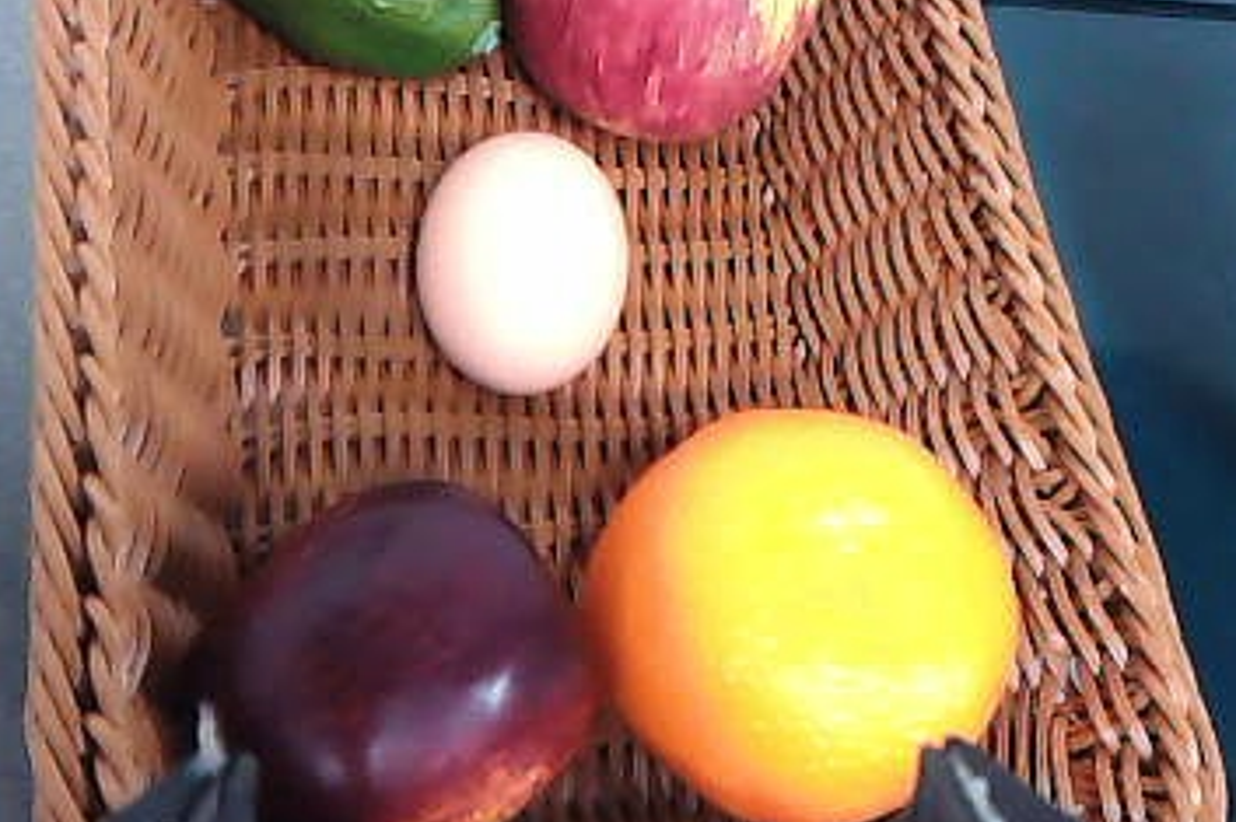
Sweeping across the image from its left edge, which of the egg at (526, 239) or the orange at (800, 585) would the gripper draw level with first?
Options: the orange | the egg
the egg
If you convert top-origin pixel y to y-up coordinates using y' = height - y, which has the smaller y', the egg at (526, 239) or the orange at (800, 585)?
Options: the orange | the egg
the orange
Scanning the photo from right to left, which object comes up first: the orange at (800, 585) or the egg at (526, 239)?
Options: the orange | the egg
the orange
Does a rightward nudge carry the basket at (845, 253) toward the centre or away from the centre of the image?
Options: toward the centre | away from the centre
away from the centre
